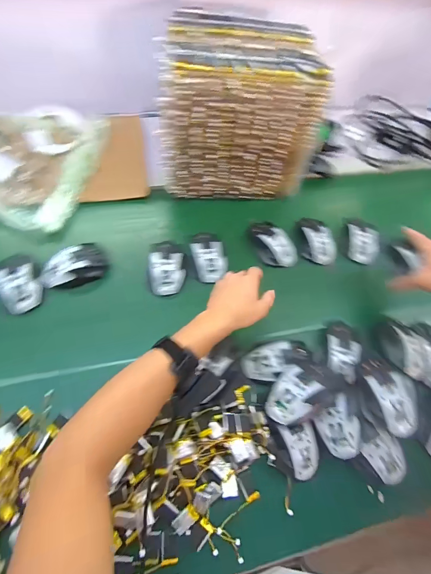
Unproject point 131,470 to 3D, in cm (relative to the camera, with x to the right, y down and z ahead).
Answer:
(-11.2, 24.4, 41.6)

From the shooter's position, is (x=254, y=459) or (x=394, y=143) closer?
(x=254, y=459)

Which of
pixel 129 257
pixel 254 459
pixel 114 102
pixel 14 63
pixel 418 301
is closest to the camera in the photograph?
pixel 254 459

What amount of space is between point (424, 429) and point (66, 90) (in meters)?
1.252

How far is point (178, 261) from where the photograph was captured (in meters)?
0.601

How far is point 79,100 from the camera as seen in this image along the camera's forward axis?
3.298 feet

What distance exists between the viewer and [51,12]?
0.840 metres

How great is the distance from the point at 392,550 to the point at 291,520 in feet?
1.283

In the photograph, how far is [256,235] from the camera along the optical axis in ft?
2.127

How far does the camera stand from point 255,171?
2.210ft

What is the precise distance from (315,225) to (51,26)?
0.903m

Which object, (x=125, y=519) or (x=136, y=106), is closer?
(x=125, y=519)

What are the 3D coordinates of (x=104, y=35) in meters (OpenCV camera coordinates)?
(-0.326, -0.739, 0.917)

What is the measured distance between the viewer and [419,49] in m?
1.106

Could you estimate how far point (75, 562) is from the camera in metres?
0.236

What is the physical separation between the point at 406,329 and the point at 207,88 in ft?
1.776

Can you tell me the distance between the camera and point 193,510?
41.4 centimetres

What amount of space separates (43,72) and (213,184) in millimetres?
679

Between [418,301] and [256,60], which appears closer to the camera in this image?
[256,60]

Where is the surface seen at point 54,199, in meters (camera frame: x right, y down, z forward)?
(-0.333, -0.182, 0.646)

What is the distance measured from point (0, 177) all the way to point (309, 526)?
0.820 metres

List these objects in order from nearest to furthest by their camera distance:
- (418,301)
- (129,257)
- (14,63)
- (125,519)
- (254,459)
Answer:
(125,519) < (254,459) < (418,301) < (129,257) < (14,63)

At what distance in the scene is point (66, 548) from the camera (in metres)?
0.241
